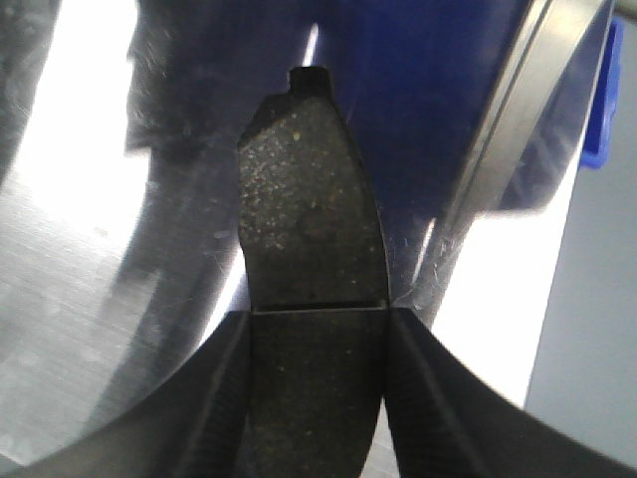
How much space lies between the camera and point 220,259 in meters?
0.326

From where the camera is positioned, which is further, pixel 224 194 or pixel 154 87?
pixel 154 87

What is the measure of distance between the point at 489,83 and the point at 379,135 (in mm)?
101

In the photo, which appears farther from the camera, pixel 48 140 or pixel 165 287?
pixel 48 140

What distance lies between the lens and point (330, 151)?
11.8 cm

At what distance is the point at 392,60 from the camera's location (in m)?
0.401

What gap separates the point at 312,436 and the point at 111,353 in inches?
8.70

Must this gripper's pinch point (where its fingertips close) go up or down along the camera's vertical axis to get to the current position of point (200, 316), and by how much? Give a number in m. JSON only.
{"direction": "down", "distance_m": 0.030}

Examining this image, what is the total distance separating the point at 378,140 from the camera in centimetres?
36.5

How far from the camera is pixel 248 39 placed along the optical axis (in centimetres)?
41.1

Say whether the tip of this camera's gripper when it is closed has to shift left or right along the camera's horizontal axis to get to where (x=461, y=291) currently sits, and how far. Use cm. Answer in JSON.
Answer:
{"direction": "right", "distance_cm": 9.0}

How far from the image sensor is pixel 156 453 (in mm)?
61

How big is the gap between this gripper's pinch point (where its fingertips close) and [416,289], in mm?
206

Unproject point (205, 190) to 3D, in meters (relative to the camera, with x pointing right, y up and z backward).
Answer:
(-0.082, 0.022, -0.351)

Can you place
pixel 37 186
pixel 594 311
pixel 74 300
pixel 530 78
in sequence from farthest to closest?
pixel 594 311 → pixel 530 78 → pixel 37 186 → pixel 74 300

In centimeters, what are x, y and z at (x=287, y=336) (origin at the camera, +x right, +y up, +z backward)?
(-0.7, -2.3, -9.7)

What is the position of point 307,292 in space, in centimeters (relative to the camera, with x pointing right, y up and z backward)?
(-0.3, -1.7, -11.9)

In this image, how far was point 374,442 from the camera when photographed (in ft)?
0.761

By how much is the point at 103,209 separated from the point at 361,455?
0.922 feet

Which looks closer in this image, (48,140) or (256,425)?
(256,425)

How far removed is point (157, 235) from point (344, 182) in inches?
9.74

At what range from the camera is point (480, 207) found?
33.9cm

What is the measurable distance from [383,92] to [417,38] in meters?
0.065

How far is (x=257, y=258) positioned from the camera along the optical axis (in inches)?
4.69

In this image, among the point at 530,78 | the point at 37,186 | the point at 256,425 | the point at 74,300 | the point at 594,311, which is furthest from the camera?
the point at 594,311

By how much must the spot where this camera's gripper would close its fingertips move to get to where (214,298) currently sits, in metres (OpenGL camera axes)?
(-0.068, -0.019, -0.193)

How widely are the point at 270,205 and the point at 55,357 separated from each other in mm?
245
